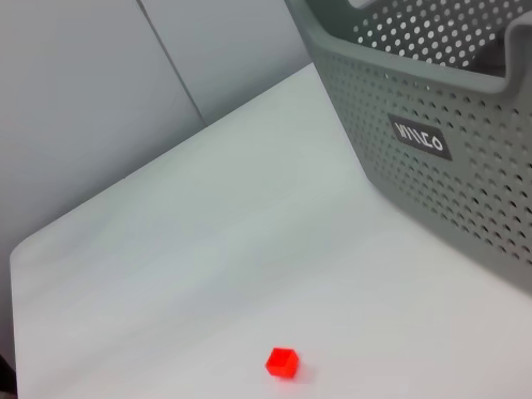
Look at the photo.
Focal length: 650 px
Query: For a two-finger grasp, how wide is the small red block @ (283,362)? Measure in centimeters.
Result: 1.8 cm
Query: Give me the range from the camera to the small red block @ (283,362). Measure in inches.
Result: 16.5 in
